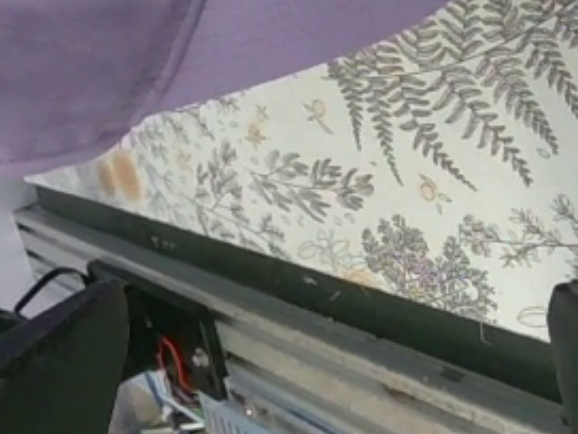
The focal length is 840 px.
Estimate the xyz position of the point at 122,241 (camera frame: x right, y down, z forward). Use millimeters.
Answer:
(-136, 19, 695)

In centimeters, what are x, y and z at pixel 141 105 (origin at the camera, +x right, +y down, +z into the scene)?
(-4.1, -3.1, 23.4)

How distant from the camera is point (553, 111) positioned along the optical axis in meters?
0.283

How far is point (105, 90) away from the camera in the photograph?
0.709 feet

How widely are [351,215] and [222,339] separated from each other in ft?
0.673

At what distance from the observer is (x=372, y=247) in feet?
1.308

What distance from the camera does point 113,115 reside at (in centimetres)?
22.7

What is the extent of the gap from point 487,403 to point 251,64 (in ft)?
0.693

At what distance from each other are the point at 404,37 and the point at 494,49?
0.047 metres

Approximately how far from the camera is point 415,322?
404 mm

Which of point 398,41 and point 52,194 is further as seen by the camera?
point 52,194

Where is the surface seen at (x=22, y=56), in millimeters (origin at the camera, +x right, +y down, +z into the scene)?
(-61, -37, 194)

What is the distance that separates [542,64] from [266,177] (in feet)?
0.667

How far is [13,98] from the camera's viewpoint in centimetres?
20.2

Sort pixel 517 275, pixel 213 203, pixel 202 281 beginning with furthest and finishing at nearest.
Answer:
1. pixel 202 281
2. pixel 213 203
3. pixel 517 275

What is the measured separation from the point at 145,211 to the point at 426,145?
31.2 centimetres

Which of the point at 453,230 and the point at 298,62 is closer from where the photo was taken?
the point at 298,62

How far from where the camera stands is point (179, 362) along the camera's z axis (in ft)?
2.043

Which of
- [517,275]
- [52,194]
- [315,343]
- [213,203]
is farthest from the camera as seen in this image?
[52,194]

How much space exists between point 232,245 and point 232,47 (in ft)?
1.003

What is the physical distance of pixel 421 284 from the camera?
14.87 inches

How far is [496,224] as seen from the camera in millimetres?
325

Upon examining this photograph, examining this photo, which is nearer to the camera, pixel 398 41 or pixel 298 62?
pixel 298 62
